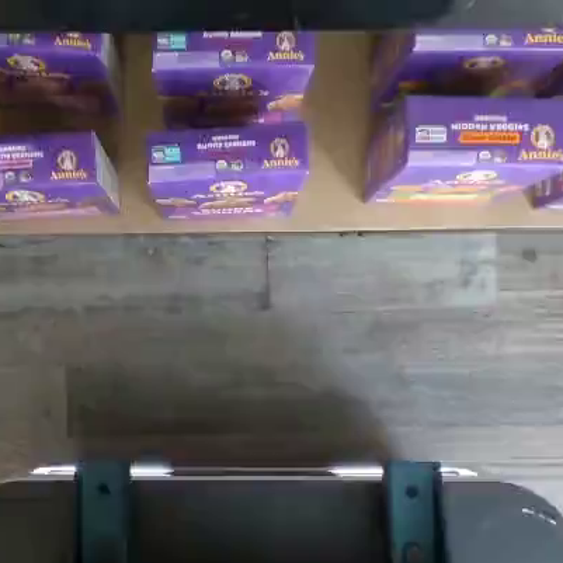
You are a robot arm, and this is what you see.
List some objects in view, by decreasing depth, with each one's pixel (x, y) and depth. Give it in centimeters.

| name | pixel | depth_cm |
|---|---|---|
| purple cracker box | [218, 77] | 73.9 |
| purple cracker box | [254, 170] | 72.1 |

